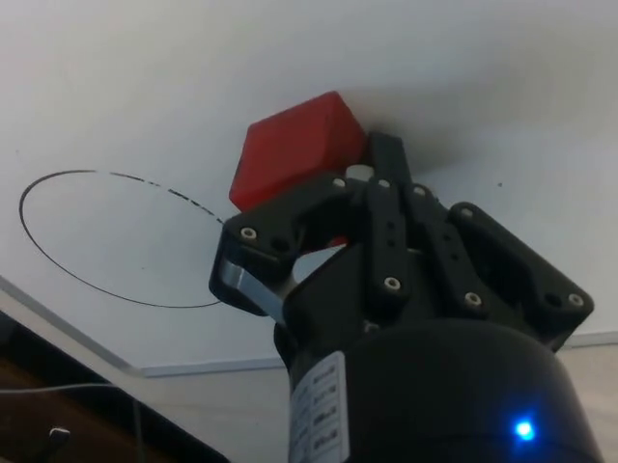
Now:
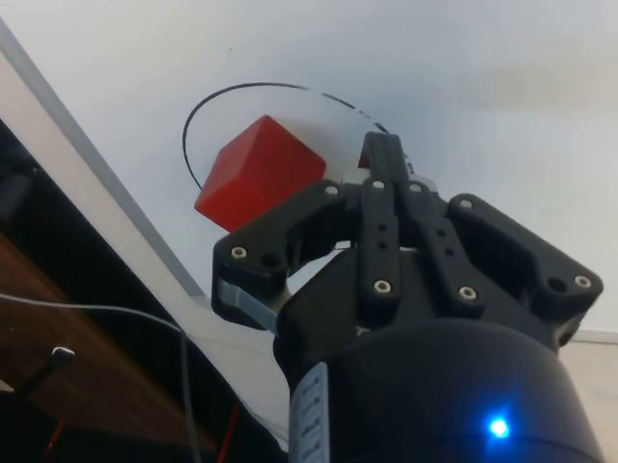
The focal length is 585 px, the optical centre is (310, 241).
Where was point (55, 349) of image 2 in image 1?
[52, 431]
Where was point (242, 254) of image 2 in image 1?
moved
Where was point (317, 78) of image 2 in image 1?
[99, 161]
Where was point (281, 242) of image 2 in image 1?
moved
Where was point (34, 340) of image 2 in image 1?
[31, 425]
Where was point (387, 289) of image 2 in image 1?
moved
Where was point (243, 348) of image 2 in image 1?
[195, 407]
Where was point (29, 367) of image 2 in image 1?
[40, 451]
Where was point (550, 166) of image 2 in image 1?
hidden
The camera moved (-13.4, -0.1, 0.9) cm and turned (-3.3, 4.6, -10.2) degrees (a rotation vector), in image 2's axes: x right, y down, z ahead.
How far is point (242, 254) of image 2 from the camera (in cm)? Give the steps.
Match in image 1: it moved, so can't triangulate
Estimated depth ≈ 15.7 cm
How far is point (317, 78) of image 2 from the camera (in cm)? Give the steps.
Match in image 1: (99, 161)
Lens distortion: small
Corrected for the turn = (99, 161) rotated by (3.3, -4.6, 10.2) degrees = (63, 81)
Disparity in x = 63 − 317 = -254 px
Pixels from centre = 63 − 310 = -247 px
Depth = (focal length × move right − pixels from centre × move ahead) ÷ disparity = (585 × (-13.4) − (-247) × 0.9) ÷ (-254) = (-7839 − (-222.3)) ÷ (-254) = -7616.7 ÷ (-254) = 30.0 cm
